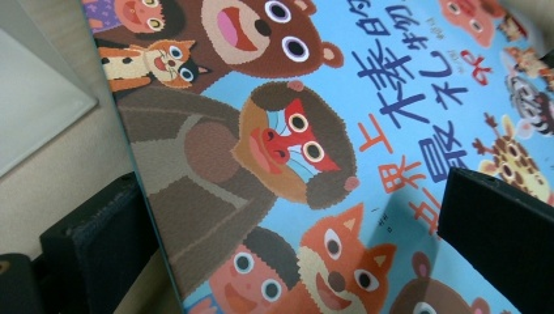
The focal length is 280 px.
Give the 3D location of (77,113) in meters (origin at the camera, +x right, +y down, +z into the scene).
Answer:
(-0.078, -0.017, 0.110)

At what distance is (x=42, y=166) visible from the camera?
0.101 m

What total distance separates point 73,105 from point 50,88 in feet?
0.035

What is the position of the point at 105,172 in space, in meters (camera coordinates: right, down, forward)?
(-0.066, 0.006, 0.108)

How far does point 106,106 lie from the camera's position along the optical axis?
116mm

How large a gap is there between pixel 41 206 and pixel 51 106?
0.125 ft

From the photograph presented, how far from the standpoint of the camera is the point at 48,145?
0.104m

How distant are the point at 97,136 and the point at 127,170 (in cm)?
1.8

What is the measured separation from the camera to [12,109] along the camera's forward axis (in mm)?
103

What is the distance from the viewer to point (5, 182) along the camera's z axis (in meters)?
0.096

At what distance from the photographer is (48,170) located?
101 millimetres

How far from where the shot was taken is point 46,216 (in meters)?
0.096

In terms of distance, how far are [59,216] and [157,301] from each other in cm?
4.7

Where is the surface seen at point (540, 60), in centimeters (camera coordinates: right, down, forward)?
(17.5, -6.4, 18.8)

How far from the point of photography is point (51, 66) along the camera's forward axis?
0.115 meters

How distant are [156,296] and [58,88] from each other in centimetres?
8.9

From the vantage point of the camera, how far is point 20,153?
0.099 m
